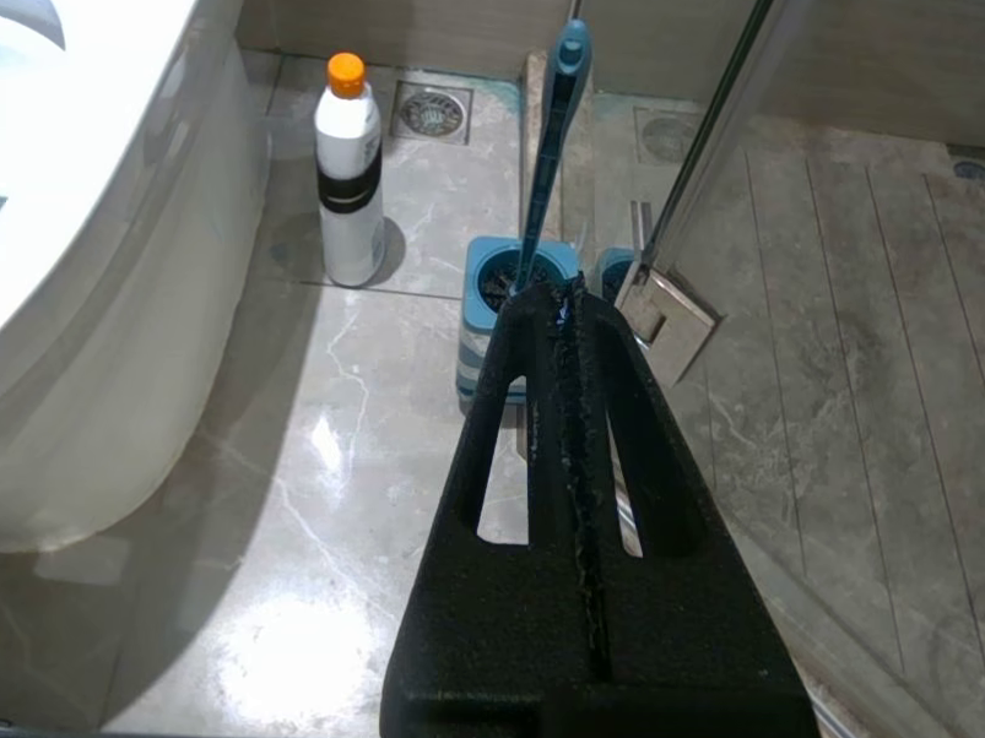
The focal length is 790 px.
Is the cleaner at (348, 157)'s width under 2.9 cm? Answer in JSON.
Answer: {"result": false}
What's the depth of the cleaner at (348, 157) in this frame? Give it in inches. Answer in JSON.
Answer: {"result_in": 28.2}
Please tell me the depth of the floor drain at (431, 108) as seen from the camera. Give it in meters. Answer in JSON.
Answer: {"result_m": 1.010}
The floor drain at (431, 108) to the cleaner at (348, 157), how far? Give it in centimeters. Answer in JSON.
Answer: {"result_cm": 32.9}
